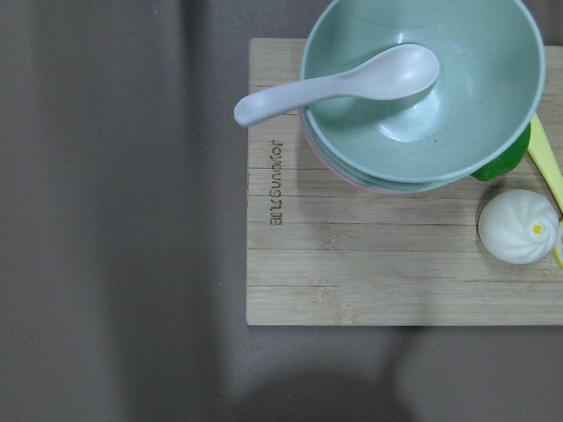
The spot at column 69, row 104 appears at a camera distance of 34.5 cm.
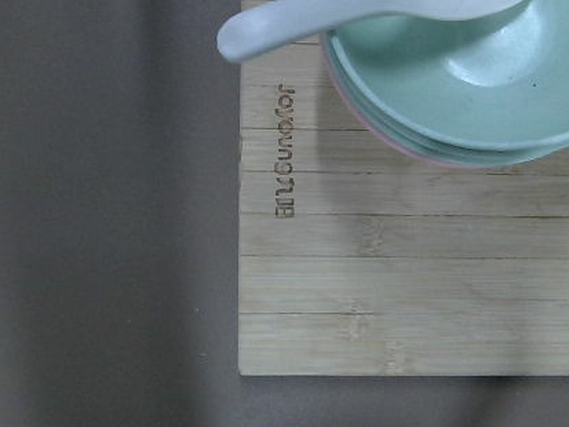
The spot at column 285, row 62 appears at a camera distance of 33.6 cm.
